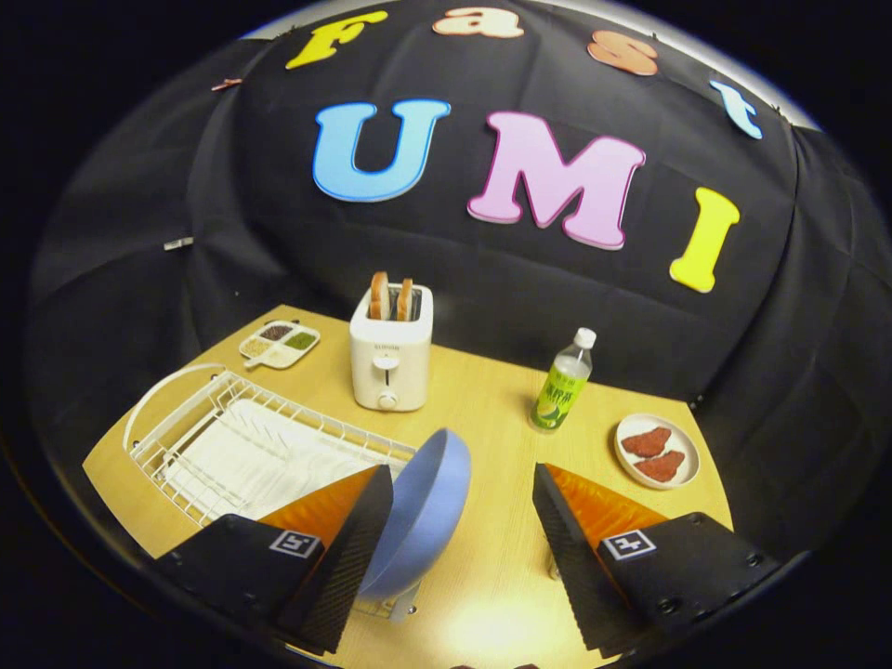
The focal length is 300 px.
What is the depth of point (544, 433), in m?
0.494
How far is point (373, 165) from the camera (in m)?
0.518
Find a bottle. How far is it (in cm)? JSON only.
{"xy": [569, 374], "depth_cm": 42.9}
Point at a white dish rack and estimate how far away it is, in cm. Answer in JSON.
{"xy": [242, 452], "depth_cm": 32.6}
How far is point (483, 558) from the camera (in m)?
0.284
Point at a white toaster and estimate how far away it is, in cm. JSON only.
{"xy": [391, 342], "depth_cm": 40.7}
